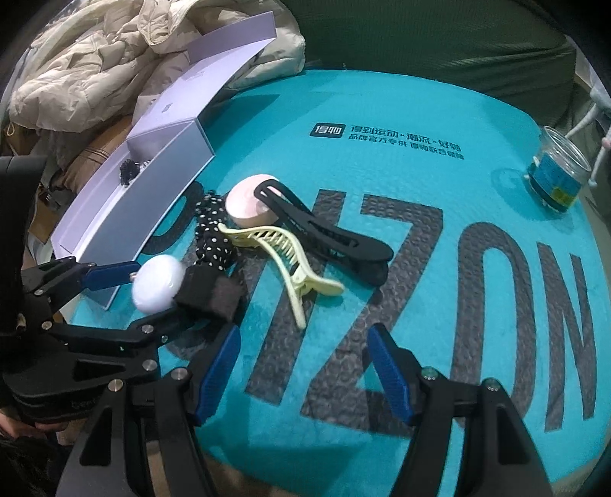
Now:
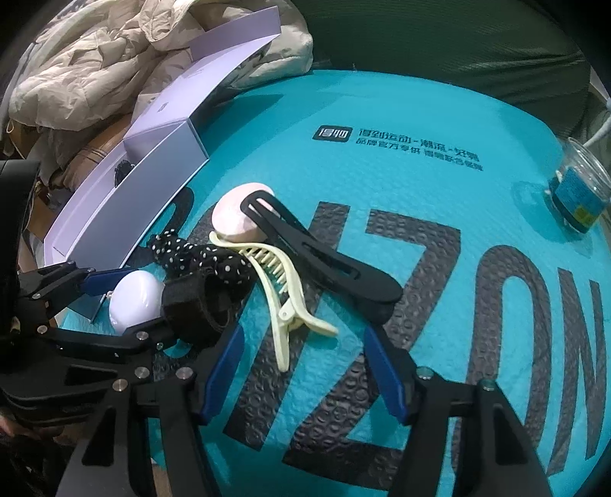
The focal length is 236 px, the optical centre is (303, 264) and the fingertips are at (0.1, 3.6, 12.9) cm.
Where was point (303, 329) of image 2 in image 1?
[312, 293]
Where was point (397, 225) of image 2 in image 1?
[387, 207]
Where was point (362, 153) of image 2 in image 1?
[355, 147]
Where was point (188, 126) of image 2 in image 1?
[196, 125]
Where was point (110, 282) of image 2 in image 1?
[118, 274]
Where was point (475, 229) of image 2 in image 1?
[457, 209]
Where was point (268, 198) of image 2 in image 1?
[277, 185]
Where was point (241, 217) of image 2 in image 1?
[253, 202]
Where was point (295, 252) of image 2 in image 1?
[302, 229]
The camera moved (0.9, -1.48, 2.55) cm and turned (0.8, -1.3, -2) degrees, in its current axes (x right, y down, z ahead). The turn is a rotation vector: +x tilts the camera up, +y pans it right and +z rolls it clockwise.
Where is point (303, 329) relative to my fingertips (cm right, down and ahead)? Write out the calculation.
Same point in image 1: (312, 293)
Lens distortion: small
With the camera's turn undone = (312, 293) rotated by (-0.8, 1.3, 2) degrees = (316, 297)
Shift in y = 297 - 329 = -32 px
Pixels from centre = 297 - 264 = 33 px
Depth = (focal length × move down - pixels from centre × move ahead) / shift = (236 × (-1.48) - 33 × 2.55) / (-32) = (-349.28 - 84.15) / (-32) = -433.43 / (-32) = 13.5 cm
Right of the camera = (x - centre x) × depth / focal length = (303 - 303) × 13.5 / 236 = 0.0 cm
Down from the camera = (y - centre y) × depth / focal length = (329 - 264) × 13.5 / 236 = 3.7 cm
Offset = (right, down, depth) - fingertips = (0.0, 3.7, 13.5) - (0.1, 3.6, 12.9) = (-0.1, 0.1, 0.6) cm
Would closing now pinch that exact spot? maybe
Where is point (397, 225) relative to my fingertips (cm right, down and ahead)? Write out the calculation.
Same point in image 1: (387, 207)
Lens distortion: too large to triangulate
Depth by eye ≈ 15.7 cm
Right of the camera ≈ 6.7 cm
Down from the camera ≈ -2.8 cm
Offset = (right, down, depth) - fingertips = (6.7, -2.8, 15.7) - (0.1, 3.6, 12.9) = (6.6, -6.4, 2.8) cm
Would closing now pinch that exact spot? no
